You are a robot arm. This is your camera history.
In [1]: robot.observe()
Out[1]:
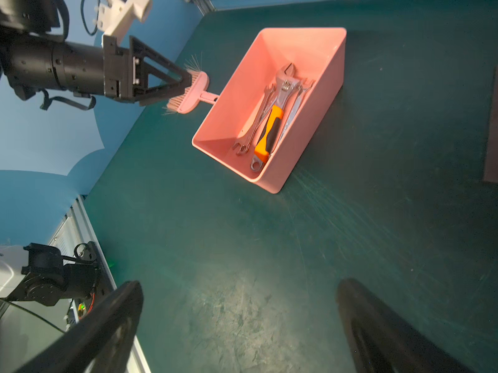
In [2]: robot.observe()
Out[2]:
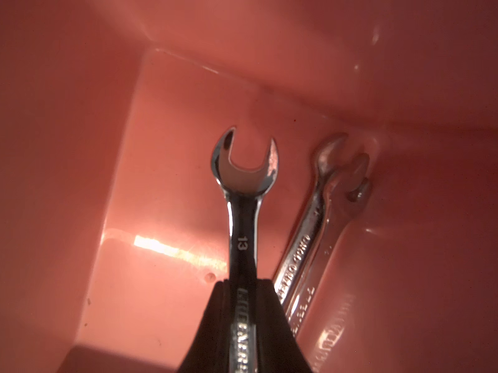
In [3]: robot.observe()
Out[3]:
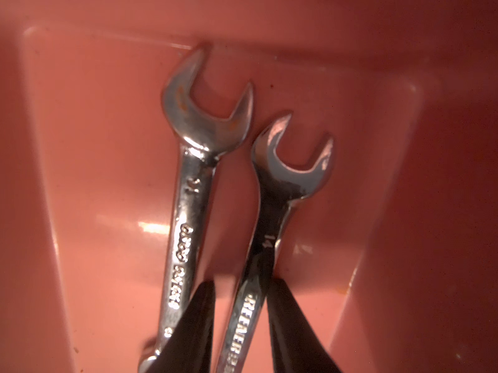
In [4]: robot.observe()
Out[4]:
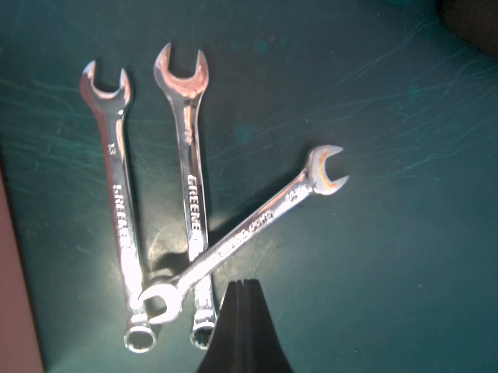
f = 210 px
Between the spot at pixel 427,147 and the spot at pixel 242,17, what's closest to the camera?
The spot at pixel 242,17
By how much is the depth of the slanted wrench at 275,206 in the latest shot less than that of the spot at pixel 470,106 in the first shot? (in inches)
5.5 inches
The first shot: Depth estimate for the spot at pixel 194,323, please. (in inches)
About 12.9 inches
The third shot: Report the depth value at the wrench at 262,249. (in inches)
About 3.3 inches
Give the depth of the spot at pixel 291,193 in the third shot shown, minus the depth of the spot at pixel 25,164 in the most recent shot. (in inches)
-1.2 inches
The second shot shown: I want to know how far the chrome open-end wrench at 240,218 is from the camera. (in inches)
About 3.5 inches
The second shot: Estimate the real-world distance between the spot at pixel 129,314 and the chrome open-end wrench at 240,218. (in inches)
About 3.8 inches
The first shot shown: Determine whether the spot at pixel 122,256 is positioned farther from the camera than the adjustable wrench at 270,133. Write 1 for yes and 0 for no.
1
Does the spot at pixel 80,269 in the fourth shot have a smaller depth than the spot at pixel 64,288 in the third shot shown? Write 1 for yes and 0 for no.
0
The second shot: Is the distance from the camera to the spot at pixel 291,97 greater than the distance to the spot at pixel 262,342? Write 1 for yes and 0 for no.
1
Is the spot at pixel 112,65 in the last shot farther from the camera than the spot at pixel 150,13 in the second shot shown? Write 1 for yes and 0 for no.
1
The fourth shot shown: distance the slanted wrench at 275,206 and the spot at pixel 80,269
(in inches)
About 5.1 inches
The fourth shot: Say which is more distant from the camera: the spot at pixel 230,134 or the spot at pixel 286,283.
The spot at pixel 286,283
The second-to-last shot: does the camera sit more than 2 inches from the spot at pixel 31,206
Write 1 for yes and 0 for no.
1
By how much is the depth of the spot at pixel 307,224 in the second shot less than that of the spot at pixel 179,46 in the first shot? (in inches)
21.9 inches
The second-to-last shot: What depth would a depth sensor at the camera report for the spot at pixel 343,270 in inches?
About 3.9 inches
